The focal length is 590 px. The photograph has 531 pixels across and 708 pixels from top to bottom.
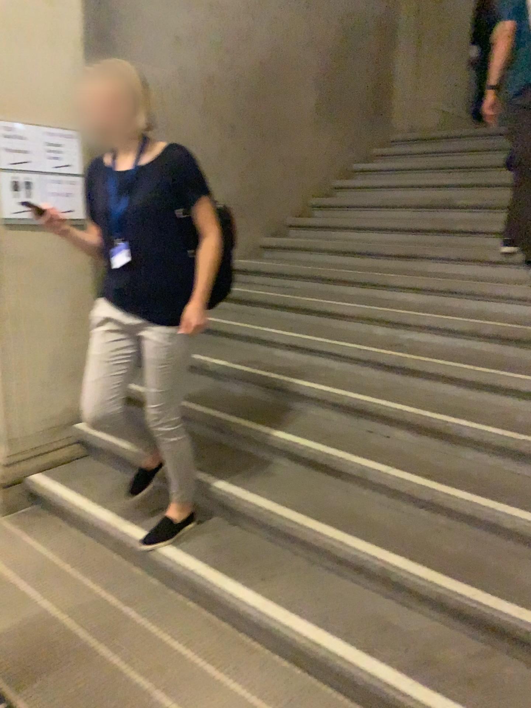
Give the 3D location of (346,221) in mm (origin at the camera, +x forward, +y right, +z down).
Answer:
(4410, 611, -939)

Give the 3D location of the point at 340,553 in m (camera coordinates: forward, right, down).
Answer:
(2.16, 0.28, 0.76)

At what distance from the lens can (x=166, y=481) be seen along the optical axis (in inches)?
110

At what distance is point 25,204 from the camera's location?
2.79 metres

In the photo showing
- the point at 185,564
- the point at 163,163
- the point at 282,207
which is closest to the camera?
the point at 163,163

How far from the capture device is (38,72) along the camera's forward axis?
8.87ft

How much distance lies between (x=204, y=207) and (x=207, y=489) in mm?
1256

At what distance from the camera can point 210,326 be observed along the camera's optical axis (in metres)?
3.82

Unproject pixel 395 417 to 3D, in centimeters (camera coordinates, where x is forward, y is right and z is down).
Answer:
(265, 59, 32)

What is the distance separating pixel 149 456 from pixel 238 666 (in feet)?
3.48

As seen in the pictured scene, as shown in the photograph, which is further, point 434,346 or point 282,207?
point 282,207

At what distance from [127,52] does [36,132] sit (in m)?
1.04

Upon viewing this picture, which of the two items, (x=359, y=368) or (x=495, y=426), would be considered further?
(x=359, y=368)

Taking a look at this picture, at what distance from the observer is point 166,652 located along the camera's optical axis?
1.97 metres

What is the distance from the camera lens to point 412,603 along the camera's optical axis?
1996mm

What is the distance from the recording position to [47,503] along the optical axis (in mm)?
2789

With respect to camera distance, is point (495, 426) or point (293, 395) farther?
point (293, 395)

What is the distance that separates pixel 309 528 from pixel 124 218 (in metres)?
1.34

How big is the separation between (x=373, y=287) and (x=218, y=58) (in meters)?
1.88

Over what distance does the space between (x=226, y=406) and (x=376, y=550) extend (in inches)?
50.0

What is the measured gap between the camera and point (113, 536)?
97.4 inches

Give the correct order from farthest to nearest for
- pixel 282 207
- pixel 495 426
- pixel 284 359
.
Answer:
pixel 282 207 > pixel 284 359 > pixel 495 426

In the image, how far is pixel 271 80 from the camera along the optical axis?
4.32 meters
